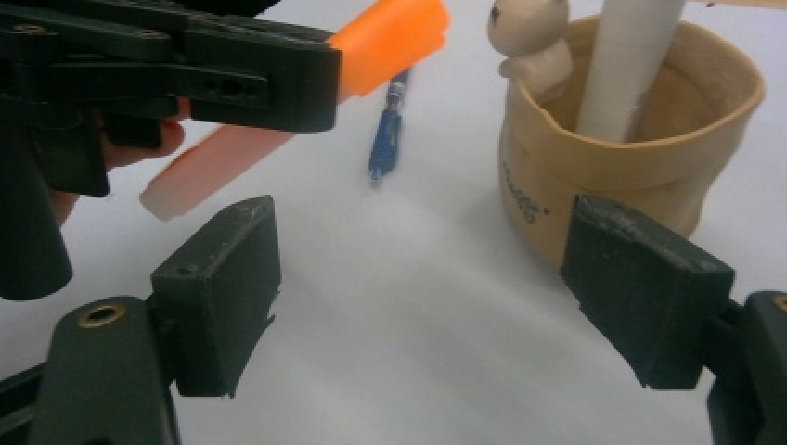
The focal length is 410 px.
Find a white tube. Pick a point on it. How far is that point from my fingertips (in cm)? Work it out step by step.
Where the fingertips would meet: pixel (425, 245), depth ≈ 11.2 cm
White tube: pixel (637, 23), depth ≈ 12.7 cm
Ahead = object depth - fingertip depth = 12.7 - 11.2 = 1.5 cm
Right of the fingertips ≈ 6.9 cm
Down from the fingertips ≈ -7.0 cm
Straight-line distance = √(ahead² + right² + down²) = √(1.5² + 6.9² + (-7.0)²) = 9.9 cm
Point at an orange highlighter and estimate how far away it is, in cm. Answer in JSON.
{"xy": [392, 36], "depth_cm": 11.3}
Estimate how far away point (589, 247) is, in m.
0.090
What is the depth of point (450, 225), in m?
0.204
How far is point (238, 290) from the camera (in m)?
0.076
